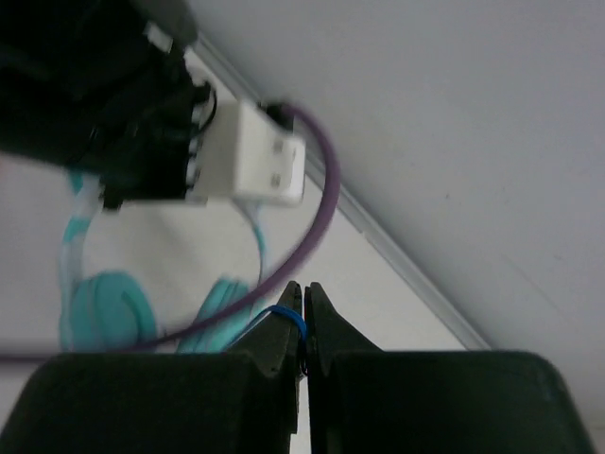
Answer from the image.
depth of the point at [285, 142] (cm): 21.5
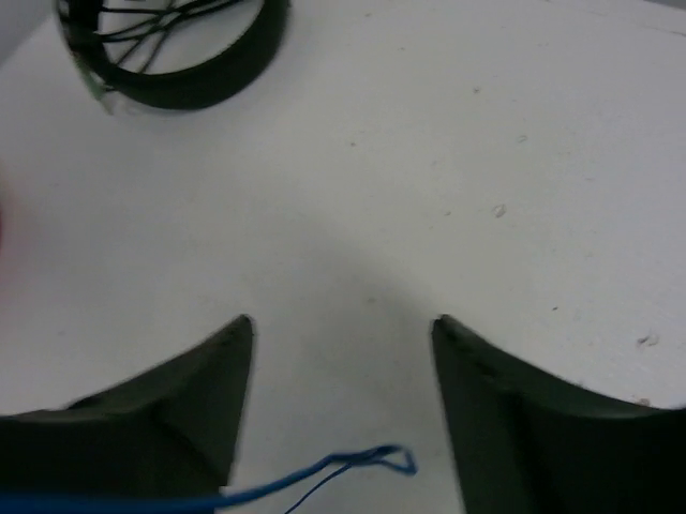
depth of the point at [507, 222] (cm): 21.8
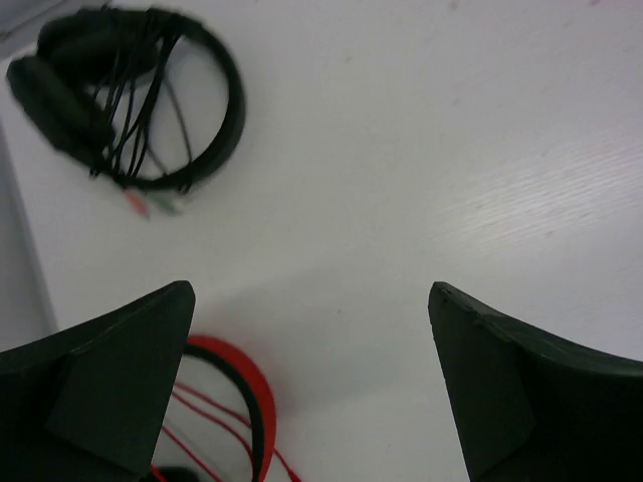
depth of the point at [153, 86] (cm): 37.1
